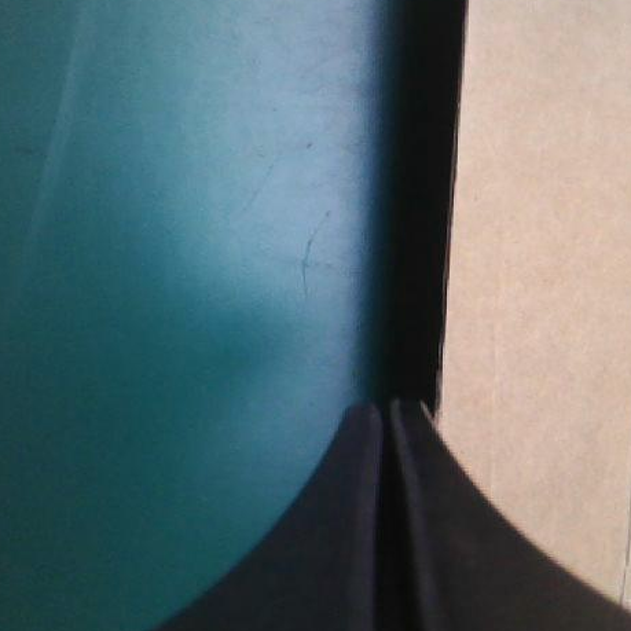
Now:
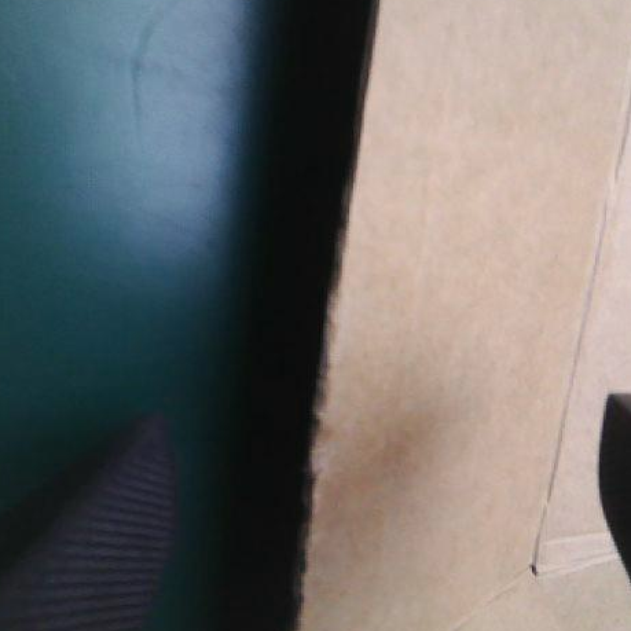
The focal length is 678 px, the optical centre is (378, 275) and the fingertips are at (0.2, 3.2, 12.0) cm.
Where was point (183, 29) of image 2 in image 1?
[330, 237]
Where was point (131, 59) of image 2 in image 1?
[301, 262]
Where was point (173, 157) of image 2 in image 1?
[329, 318]
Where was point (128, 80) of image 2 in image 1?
[300, 274]
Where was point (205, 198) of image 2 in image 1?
[349, 343]
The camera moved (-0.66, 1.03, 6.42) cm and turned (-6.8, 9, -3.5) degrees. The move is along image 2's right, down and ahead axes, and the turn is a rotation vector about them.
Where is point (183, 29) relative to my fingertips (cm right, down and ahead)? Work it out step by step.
Match in image 1: (330, 237)
Lens distortion: small
Corrected for the turn = (330, 237) rotated by (6.8, -9, 3.5) degrees = (224, 147)
Shift in y = 147 − 29 = 118 px
Pixels from centre = 147 − 275 = -128 px
Depth = (focal length × move down − pixels from centre × move ahead) ÷ shift = (678 × 1.03 − (-128) × 6.42) ÷ 118 = (698.34 − (-821.76)) ÷ 118 = 1520.1 ÷ 118 = 12.9 cm
Right of the camera = (x − centre x) × depth ÷ focal length = (183 − 378) × 12.9 ÷ 678 = -3.7 cm
Down from the camera = (y − centre y) × depth ÷ focal length = (29 − 275) × 12.9 ÷ 678 = -4.7 cm
Offset = (right, down, depth) − fingertips = (-3.7, -4.7, 12.9) − (0.2, 3.2, 12.0) = (-3.9, -7.9, 0.9) cm
Between the fingers? no
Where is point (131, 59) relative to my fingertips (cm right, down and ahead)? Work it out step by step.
Match in image 1: (301, 262)
Lens distortion: small
Corrected for the turn = (301, 262) rotated by (6.8, -9, 3.5) degrees = (192, 171)
Shift in y = 171 − 59 = 112 px
Pixels from centre = 171 − 275 = -104 px
Depth = (focal length × move down − pixels from centre × move ahead) ÷ shift = (678 × 1.03 − (-104) × 6.42) ÷ 112 = (698.34 − (-667.68)) ÷ 112 = 1366.02 ÷ 112 = 12.2 cm
Right of the camera = (x − centre x) × depth ÷ focal length = (131 − 378) × 12.2 ÷ 678 = -4.4 cm
Down from the camera = (y − centre y) × depth ÷ focal length = (59 − 275) × 12.2 ÷ 678 = -3.9 cm
Offset = (right, down, depth) − fingertips = (-4.4, -3.9, 12.2) − (0.2, 3.2, 12.0) = (-4.6, -7.1, 0.2) cm
Between the fingers? no
